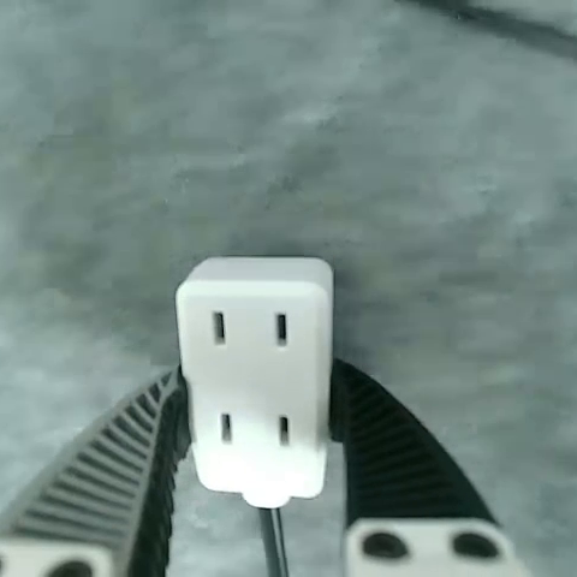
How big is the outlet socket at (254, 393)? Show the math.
Real span ≈ 5.1 cm
Edges: (254, 257), (254, 491)
Apparent span = 491 - 257 = 234 px
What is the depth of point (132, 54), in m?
0.110
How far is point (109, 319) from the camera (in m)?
0.129
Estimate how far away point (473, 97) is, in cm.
10.7
